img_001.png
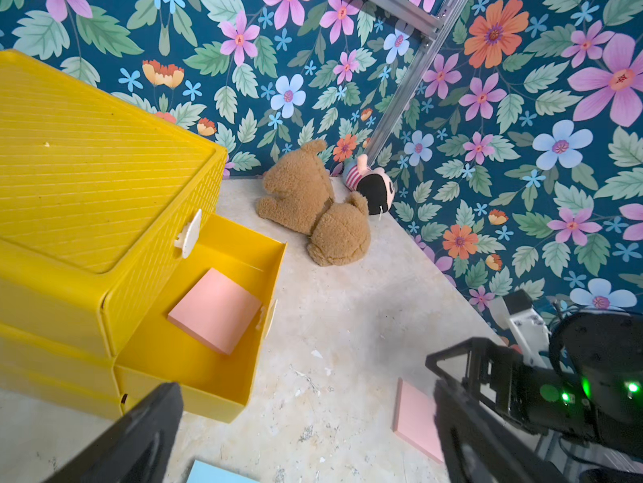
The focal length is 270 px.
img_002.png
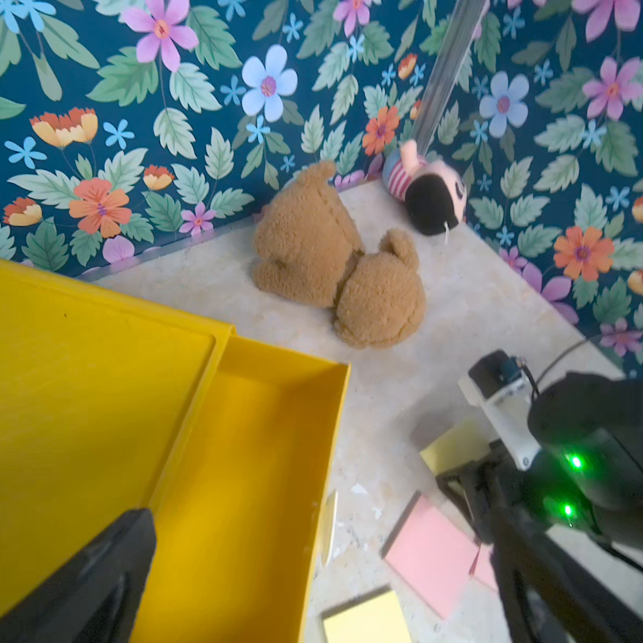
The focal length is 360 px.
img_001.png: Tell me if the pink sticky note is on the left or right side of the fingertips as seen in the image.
Left
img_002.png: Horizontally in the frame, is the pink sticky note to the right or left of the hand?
Right
